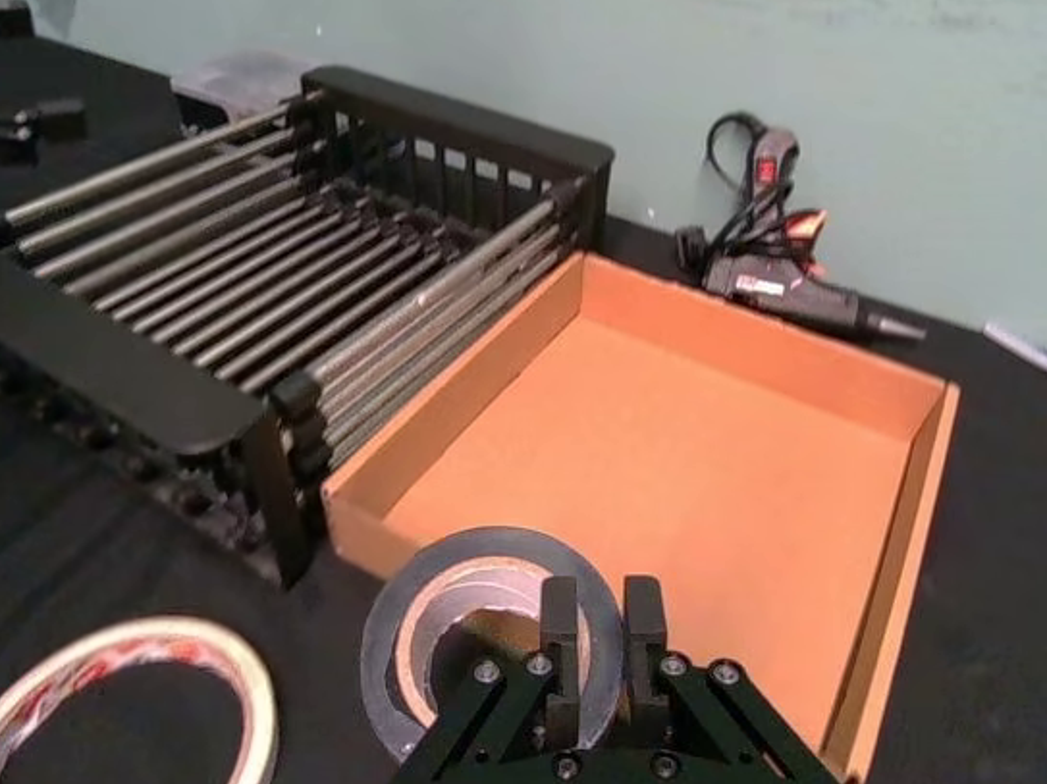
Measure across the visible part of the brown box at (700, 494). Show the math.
True size ≈ 20.1 cm
Edges: (434, 381), (913, 585)
Size in pixels = √((913 − 434)² + (585 − 381)²) = 521 px
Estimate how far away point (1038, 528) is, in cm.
33.5
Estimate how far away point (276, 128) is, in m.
0.468
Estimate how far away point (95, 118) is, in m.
0.615
